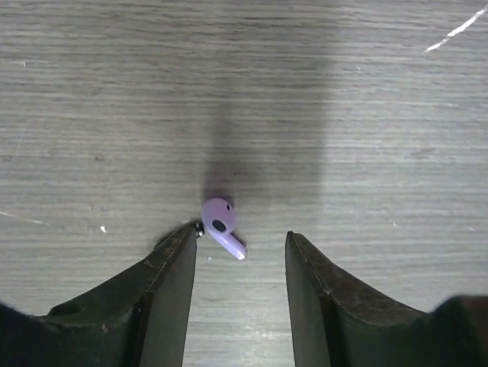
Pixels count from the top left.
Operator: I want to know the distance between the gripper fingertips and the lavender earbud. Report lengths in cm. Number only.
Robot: 1.8
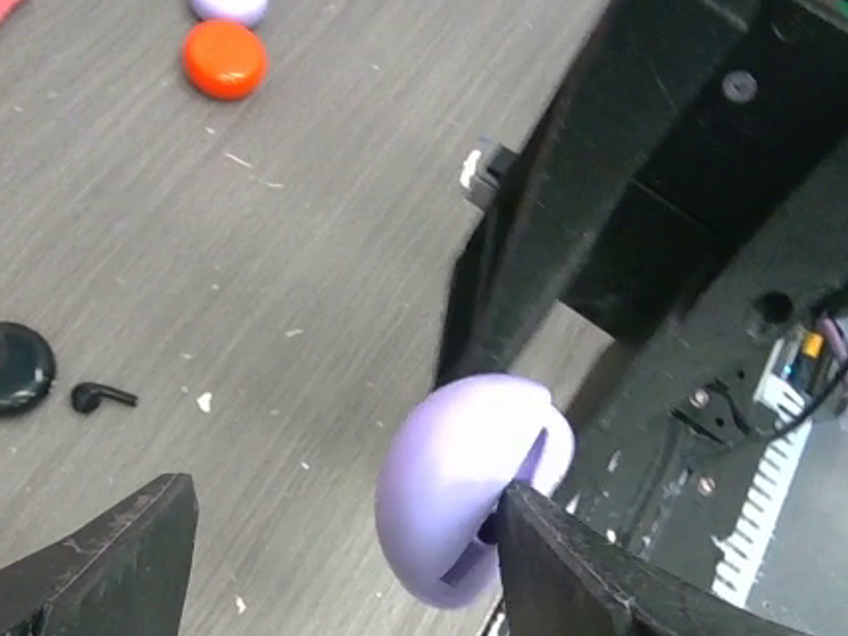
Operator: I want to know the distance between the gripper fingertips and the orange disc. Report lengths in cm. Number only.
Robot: 38.5
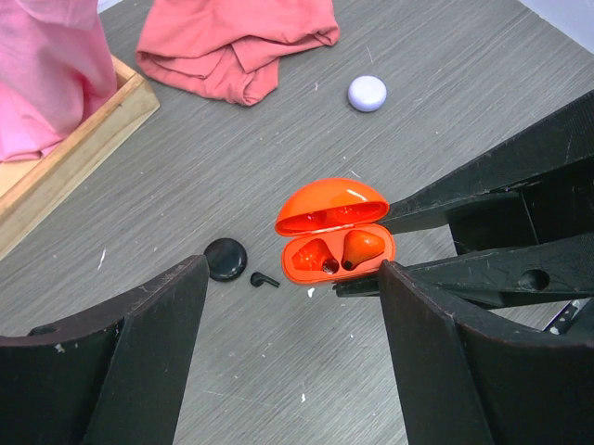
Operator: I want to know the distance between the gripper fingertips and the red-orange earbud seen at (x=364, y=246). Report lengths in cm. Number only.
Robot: 3.1
